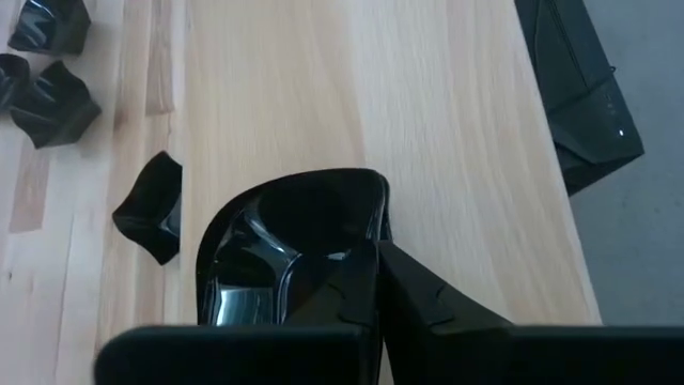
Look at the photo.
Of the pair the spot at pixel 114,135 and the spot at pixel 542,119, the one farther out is the spot at pixel 114,135.
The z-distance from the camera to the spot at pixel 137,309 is 347 mm.
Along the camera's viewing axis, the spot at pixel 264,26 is 213 mm out.
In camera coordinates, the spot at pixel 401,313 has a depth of 75 mm.
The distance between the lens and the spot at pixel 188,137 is 205 mm.
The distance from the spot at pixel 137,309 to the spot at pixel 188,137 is 237 mm.
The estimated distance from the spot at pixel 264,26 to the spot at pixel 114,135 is 299 mm.
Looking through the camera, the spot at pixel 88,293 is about 364 mm away.
